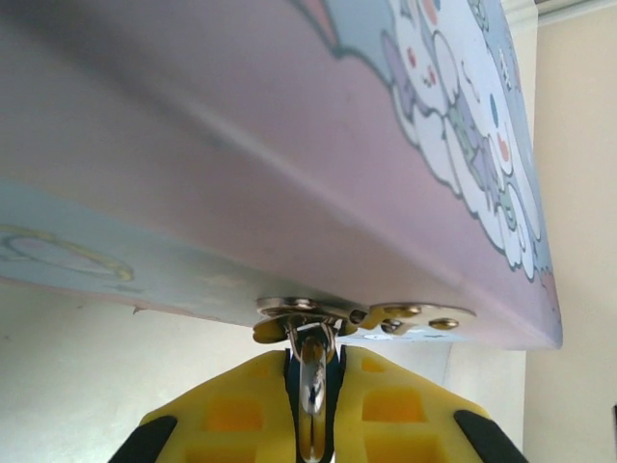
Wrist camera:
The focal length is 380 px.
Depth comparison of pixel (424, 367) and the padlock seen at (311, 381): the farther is pixel (424, 367).
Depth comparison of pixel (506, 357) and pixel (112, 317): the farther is pixel (506, 357).
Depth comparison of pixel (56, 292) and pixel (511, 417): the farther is pixel (511, 417).
